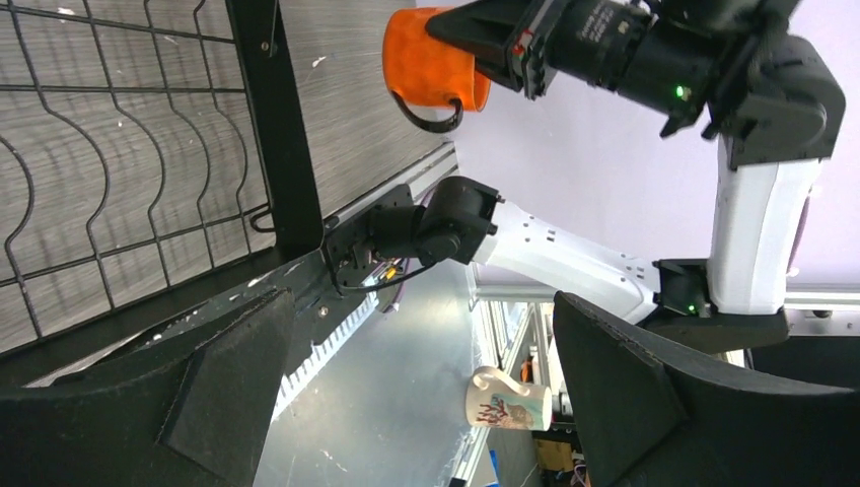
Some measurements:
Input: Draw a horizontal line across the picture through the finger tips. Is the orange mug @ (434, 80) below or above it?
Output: above
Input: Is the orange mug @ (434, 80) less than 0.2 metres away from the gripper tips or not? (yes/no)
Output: no
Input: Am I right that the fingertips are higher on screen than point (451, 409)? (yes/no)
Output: yes
